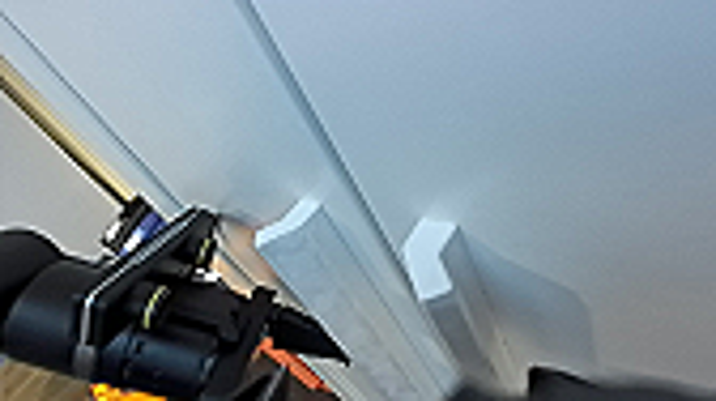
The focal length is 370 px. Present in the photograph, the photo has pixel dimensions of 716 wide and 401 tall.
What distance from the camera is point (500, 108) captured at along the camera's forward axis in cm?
8.6

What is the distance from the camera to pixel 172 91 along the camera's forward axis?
0.196 metres

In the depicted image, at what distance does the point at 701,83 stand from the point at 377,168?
0.278 feet

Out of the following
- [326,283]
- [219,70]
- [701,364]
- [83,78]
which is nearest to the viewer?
[701,364]

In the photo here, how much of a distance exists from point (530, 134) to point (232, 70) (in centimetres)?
11.1

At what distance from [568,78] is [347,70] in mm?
57

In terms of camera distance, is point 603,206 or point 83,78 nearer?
point 603,206

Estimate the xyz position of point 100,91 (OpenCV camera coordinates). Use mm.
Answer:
(-183, -83, 272)

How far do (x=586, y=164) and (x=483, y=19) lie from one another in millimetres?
39

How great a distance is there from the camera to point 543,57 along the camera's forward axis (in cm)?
7.3

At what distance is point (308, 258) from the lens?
0.582ft

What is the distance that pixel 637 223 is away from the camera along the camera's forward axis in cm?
8.5

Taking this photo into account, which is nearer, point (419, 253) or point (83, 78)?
point (419, 253)

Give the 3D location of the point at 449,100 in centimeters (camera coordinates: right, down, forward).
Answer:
(2.6, -2.6, 9.3)

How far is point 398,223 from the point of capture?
146mm

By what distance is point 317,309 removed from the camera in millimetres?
190

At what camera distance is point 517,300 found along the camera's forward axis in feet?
0.436

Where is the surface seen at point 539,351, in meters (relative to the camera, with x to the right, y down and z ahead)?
(0.076, 0.059, 0.148)

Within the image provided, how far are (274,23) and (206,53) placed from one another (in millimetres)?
51

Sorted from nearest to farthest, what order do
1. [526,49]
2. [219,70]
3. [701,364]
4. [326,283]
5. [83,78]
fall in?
[526,49]
[701,364]
[219,70]
[326,283]
[83,78]

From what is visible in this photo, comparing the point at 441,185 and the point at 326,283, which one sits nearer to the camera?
the point at 441,185

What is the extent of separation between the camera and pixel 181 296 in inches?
8.91

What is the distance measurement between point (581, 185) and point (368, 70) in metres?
0.061
